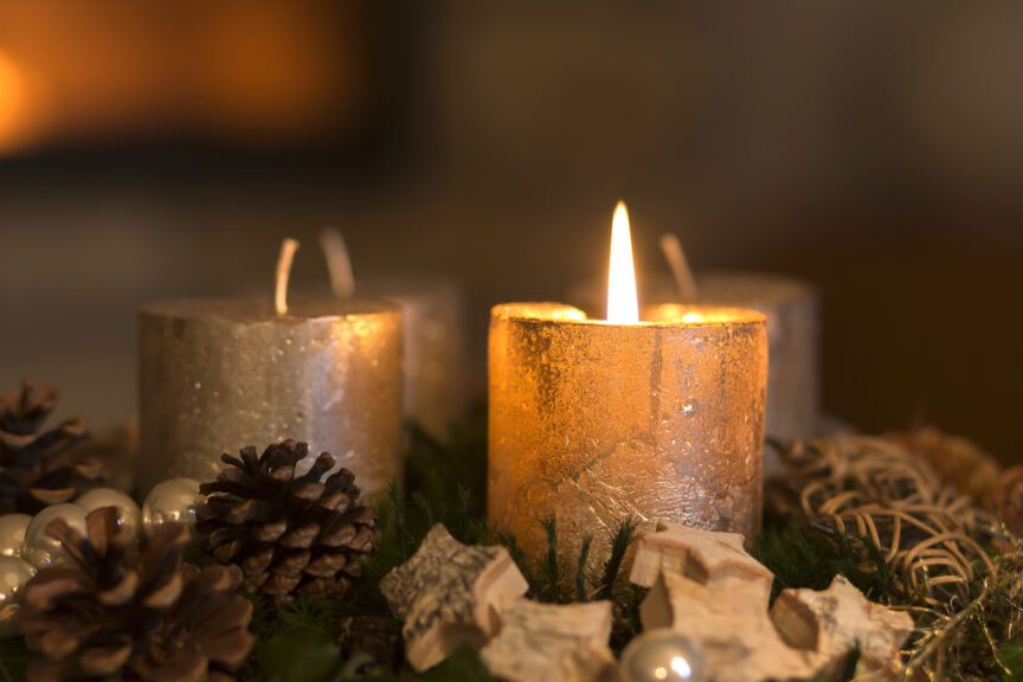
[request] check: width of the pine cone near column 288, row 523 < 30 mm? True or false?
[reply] False.
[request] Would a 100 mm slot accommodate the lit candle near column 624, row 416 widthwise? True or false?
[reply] True.
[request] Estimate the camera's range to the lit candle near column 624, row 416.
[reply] Maybe 471 mm.
